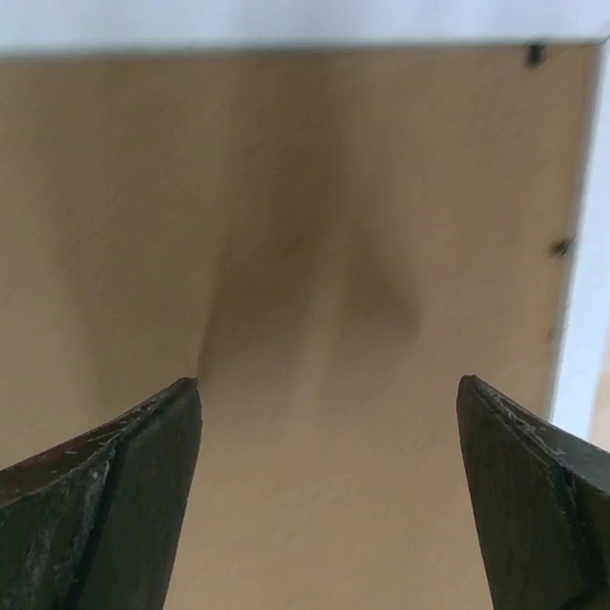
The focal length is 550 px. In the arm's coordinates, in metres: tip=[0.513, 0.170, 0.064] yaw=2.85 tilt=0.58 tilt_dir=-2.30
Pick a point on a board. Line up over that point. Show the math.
Board: pixel (57, 229)
Where the gripper would land: (300, 335)
Gap right in the picture: about -0.067 m
Gap up in the picture: about 0.039 m
Picture right, in the arm's axes = (cos(yaw), sin(yaw)) = (cos(2.85), sin(2.85)) = (-0.958, 0.287)
Picture up, in the arm's axes = (-sin(yaw), cos(yaw)) = (-0.287, -0.958)
Move = gap right * picture right + gap up * picture up = -0.067 * (-0.958, 0.287) + 0.039 * (-0.287, -0.958) = (0.053, -0.057) m
Target = tip + move = (0.513, 0.170) + (0.053, -0.057) = (0.566, 0.113) m
Distance to move = sqrt(0.053^2 + (-0.057)^2) = 0.078 m
Lined up before the move (within 0.02 m)? 0.078 >= 0.02, so no
